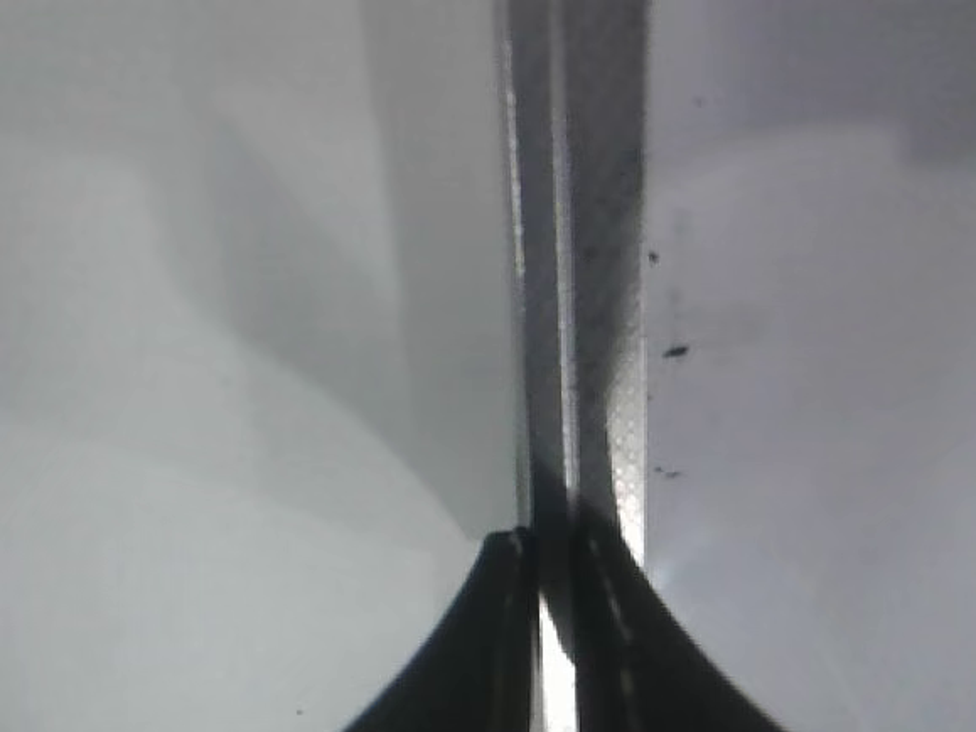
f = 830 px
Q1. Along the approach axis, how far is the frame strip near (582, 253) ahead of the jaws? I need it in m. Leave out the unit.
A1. 0.008

